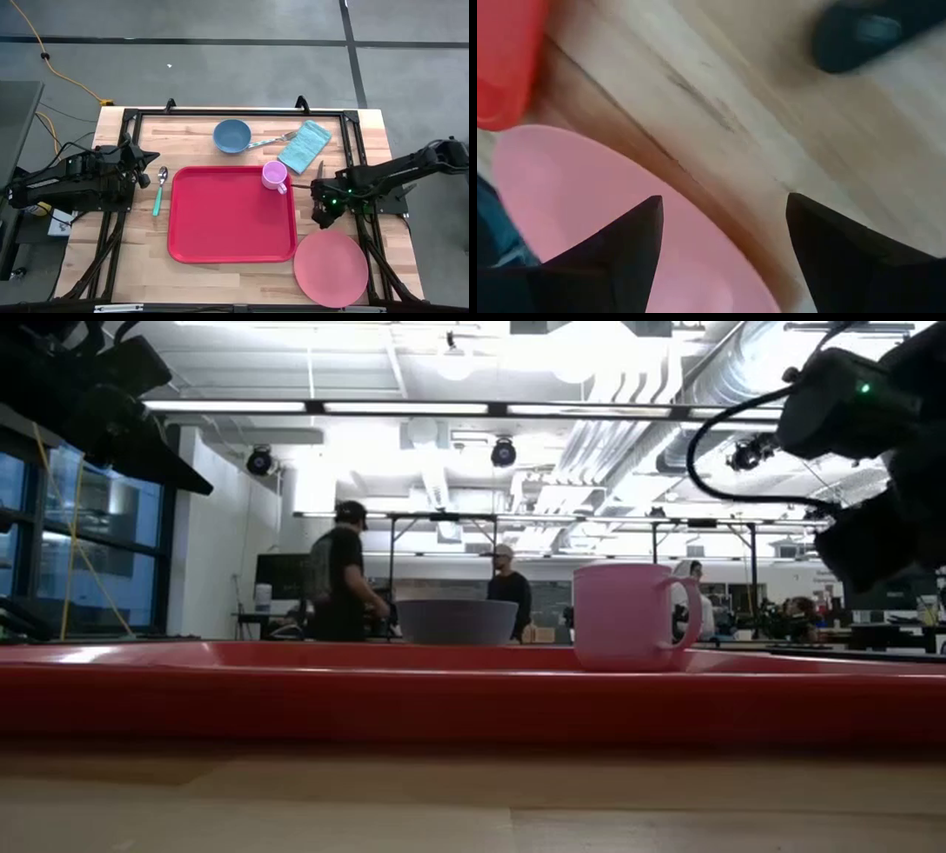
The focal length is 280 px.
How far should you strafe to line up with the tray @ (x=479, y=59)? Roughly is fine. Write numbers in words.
left: six inches
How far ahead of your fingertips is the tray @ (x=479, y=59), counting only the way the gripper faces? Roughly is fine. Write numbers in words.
three inches
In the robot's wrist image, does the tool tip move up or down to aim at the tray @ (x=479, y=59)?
up
